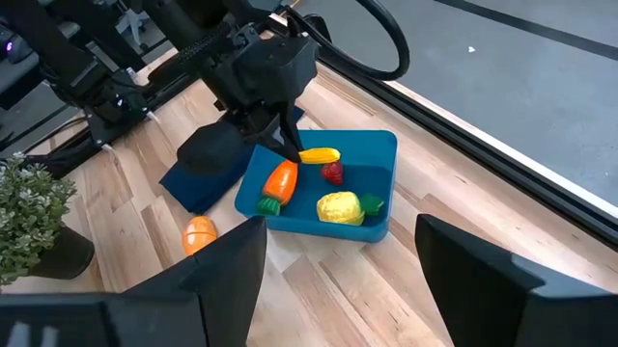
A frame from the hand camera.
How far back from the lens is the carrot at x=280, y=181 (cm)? 41.9 cm
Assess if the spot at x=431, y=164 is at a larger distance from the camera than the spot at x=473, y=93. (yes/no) no
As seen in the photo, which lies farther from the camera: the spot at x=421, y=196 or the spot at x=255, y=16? the spot at x=421, y=196
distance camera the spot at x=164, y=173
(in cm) 54.2 cm
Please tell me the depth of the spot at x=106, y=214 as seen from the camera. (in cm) 53.1 cm
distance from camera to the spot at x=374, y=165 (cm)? 42.9 cm
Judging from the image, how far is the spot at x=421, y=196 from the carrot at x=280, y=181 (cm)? 18.2 cm
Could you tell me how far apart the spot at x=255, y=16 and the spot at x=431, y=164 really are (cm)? 27.5 cm
